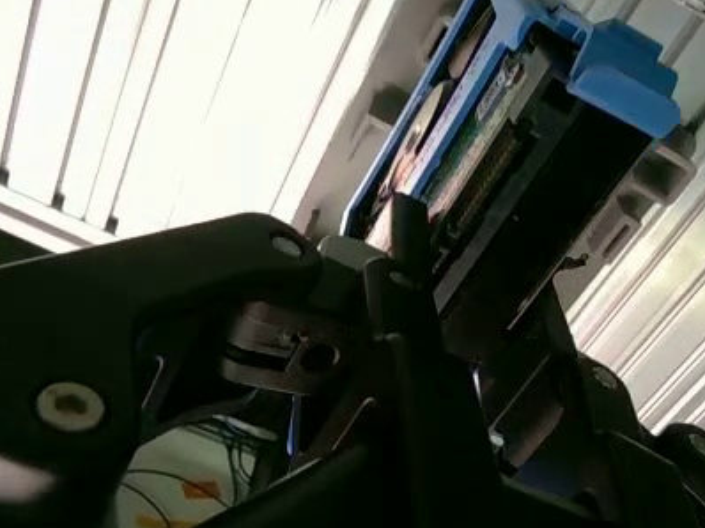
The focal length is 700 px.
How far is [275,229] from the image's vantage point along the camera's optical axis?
4.50 inches

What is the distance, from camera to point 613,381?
0.399ft

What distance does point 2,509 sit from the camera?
0.068 meters

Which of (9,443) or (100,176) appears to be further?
(100,176)

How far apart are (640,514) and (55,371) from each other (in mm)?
71

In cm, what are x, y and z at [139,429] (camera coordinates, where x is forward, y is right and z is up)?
(7.3, -2.2, -1.7)

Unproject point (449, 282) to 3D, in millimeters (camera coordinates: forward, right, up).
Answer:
(134, 19, -4)

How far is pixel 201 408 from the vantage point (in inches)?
4.04

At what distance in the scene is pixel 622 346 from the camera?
0.520m

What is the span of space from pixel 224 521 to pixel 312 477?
13mm

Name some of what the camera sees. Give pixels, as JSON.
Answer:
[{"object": "disk", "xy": [526, 93]}]

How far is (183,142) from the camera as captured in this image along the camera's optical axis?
489 millimetres

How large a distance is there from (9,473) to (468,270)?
0.088 m

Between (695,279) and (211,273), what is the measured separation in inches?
18.50

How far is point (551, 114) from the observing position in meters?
0.123

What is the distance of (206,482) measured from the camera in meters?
1.593

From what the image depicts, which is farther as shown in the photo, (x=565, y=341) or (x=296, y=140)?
(x=296, y=140)

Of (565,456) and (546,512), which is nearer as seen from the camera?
(546,512)
